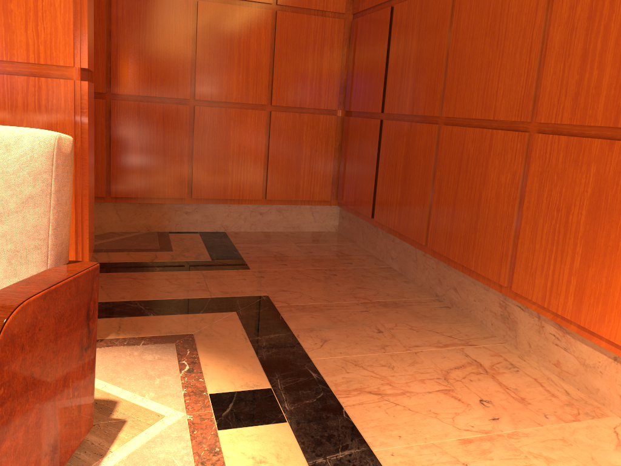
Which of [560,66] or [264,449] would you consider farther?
[560,66]

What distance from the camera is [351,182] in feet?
14.8

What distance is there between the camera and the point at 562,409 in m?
2.09

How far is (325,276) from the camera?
11.7ft

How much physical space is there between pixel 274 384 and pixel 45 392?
955 millimetres

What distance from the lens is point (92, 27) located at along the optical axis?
7.47 feet

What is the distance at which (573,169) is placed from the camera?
2231 millimetres

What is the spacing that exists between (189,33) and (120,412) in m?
3.12

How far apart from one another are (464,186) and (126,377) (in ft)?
6.42

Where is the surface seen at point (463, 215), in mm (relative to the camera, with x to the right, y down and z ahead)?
(847, 23, 2972)

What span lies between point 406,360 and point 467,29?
5.92 ft

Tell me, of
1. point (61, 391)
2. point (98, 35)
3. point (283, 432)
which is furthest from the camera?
point (98, 35)

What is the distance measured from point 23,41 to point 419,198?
2347mm

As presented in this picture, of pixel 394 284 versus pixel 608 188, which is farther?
pixel 394 284

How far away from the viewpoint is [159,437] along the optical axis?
174 cm

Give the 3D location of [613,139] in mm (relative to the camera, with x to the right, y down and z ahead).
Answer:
(1167, -278, 2070)

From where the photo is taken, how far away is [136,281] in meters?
3.20

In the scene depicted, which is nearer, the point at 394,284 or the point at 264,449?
the point at 264,449

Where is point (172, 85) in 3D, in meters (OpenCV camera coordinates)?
(-1.08, -0.98, 4.21)

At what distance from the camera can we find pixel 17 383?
1225 millimetres

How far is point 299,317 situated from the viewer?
2830 millimetres

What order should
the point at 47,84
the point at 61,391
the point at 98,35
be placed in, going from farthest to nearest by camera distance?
the point at 98,35 → the point at 47,84 → the point at 61,391

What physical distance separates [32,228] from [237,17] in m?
3.17
